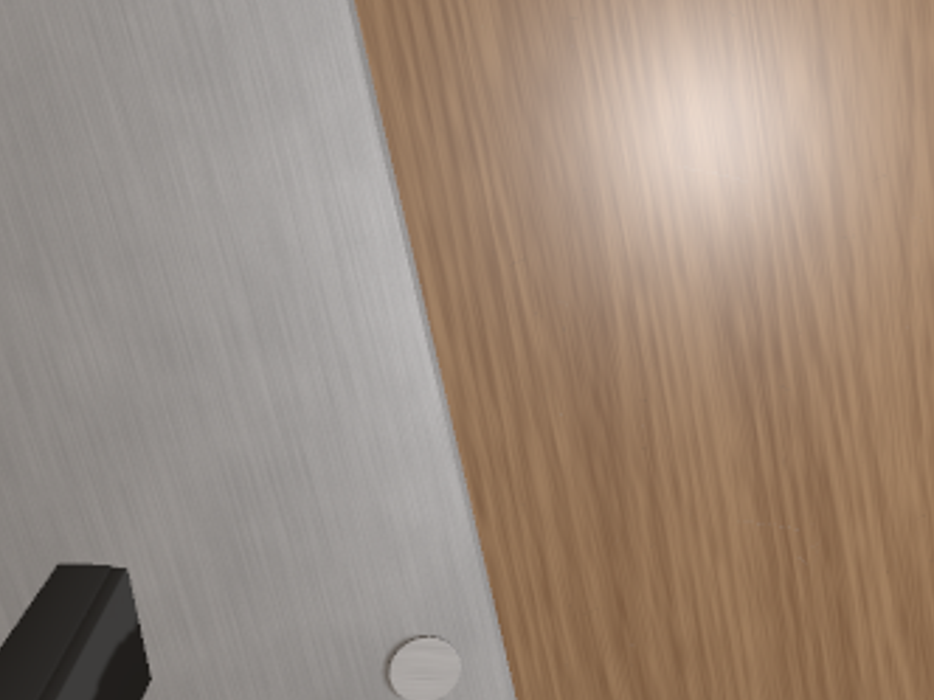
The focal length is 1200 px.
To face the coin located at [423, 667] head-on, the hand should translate 0.052 m left and 0.187 m down.
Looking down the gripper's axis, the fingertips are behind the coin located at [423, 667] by 0.181 m.
